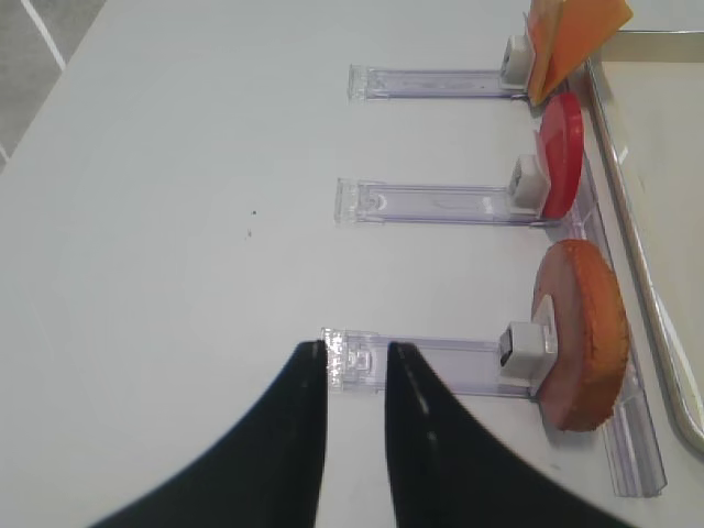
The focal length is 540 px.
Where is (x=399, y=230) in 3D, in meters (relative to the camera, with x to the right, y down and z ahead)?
(0.034, -0.007, 0.393)

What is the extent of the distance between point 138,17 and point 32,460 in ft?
1.482

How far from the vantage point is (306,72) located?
0.506 metres

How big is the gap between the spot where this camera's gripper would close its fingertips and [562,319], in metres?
0.179

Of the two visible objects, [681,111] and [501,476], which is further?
[681,111]

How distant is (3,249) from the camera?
40.2cm

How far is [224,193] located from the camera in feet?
1.389

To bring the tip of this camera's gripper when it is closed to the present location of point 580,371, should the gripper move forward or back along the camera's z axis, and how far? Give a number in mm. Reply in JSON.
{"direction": "forward", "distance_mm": 120}

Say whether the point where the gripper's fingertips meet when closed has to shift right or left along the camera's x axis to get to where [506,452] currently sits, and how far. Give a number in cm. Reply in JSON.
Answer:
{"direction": "right", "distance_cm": 2.0}

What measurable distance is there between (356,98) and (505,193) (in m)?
0.161

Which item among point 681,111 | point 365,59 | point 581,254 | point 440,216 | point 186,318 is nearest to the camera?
point 581,254

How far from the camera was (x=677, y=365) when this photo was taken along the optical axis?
1.051 ft

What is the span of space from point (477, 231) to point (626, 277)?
0.329ft

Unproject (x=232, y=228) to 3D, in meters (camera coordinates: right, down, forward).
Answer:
(-0.090, -0.008, 0.402)

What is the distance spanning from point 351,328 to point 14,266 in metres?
0.250

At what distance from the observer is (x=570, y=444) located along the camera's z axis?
30.2 centimetres

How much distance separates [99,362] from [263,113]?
0.243m

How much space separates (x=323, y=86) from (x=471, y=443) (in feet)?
1.478

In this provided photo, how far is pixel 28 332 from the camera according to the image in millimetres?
360

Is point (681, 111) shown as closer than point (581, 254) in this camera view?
No

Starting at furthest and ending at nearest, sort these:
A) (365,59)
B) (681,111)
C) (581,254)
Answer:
1. (365,59)
2. (681,111)
3. (581,254)

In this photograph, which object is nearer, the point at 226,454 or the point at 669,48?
the point at 226,454

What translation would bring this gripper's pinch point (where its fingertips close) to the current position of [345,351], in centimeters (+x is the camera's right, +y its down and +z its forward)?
(-0.6, 4.3, 21.8)

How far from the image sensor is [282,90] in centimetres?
49.2

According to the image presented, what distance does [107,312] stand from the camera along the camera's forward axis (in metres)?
0.366

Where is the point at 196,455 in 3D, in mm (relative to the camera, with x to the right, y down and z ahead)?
(-89, 123, 309)

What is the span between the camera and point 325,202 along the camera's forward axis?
412mm
